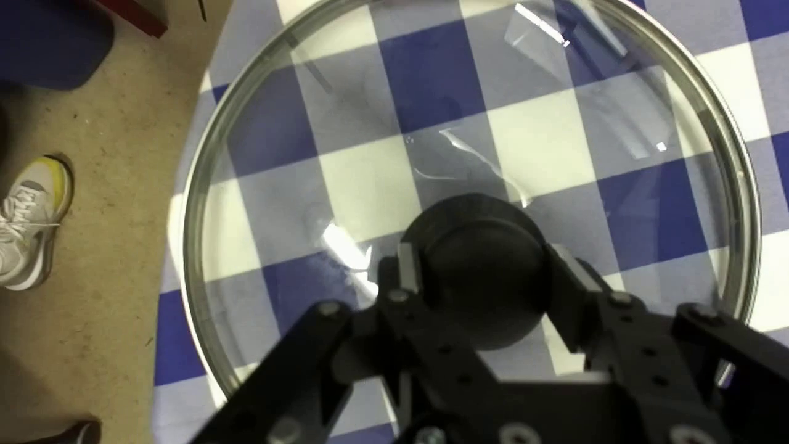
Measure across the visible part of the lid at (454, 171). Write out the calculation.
Physical size ≈ 24.6 cm
Edges: (185, 210), (737, 131)
Size in pixels = √((737 − 185)² + (210 − 131)²) = 558 px
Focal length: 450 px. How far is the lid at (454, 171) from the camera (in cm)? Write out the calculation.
Depth = focal length × physical size / size in pixels = 450 × 24.6 / 558 = 19.8 cm
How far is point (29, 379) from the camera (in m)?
0.974
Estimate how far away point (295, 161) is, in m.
0.214
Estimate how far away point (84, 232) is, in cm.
94.4
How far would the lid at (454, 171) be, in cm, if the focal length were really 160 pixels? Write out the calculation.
Depth = focal length × physical size / size in pixels = 160 × 24.6 / 558 = 7.1 cm
